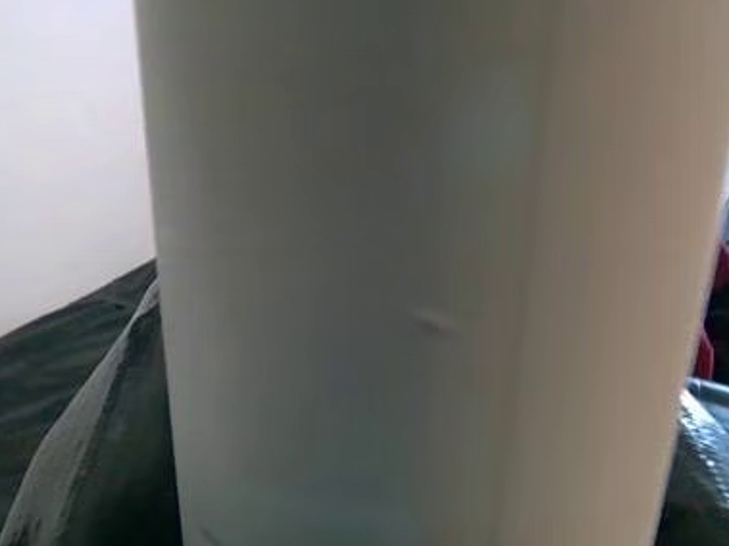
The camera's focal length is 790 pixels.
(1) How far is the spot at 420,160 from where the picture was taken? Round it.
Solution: 5 cm
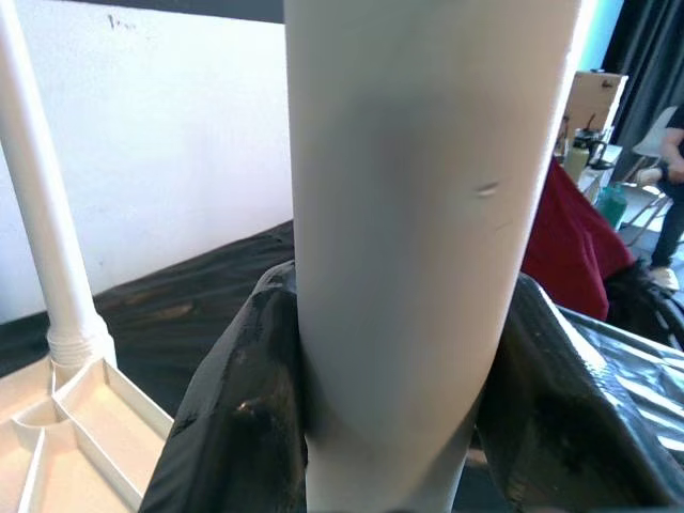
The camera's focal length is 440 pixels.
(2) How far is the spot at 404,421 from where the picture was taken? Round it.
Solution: 7 cm
